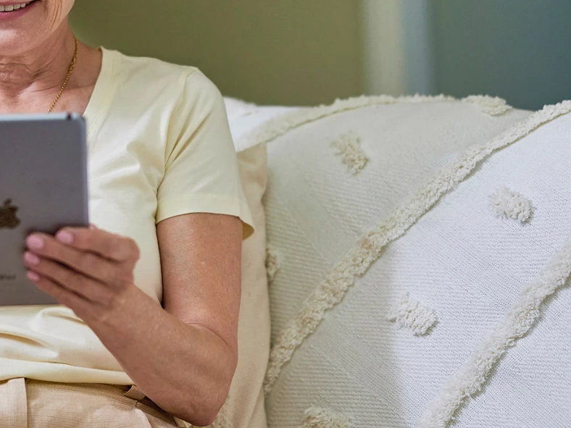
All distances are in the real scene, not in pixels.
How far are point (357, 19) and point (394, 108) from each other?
2.12m

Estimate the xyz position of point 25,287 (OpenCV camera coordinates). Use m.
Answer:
(-0.24, 0.07, 1.08)

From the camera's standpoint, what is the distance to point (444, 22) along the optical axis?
390 centimetres

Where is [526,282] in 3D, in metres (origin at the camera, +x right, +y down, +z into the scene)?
(0.27, 0.08, 1.37)

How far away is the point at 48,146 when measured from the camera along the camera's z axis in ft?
3.28

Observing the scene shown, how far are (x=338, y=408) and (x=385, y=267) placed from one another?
184 millimetres

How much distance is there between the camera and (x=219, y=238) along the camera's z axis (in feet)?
4.32

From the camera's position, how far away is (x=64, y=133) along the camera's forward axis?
1.00m

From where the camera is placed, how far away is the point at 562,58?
4.14 m

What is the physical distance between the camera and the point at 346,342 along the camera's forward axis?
1.47 m

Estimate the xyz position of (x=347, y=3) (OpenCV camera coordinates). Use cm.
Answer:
(20, -67, 372)

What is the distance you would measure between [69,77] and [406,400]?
562 mm

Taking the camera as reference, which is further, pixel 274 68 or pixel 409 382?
pixel 274 68

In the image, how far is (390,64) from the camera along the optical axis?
3.74 meters

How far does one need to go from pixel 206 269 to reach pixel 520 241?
375 mm

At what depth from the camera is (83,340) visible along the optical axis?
126 centimetres

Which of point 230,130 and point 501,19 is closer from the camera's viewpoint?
point 230,130

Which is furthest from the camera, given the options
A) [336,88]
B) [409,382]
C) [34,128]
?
[336,88]

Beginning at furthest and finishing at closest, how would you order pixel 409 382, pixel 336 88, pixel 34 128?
pixel 336 88 → pixel 409 382 → pixel 34 128

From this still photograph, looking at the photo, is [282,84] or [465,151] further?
[282,84]

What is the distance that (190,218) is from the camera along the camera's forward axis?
1.31 meters

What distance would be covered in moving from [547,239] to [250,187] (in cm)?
40

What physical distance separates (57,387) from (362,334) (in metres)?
0.40
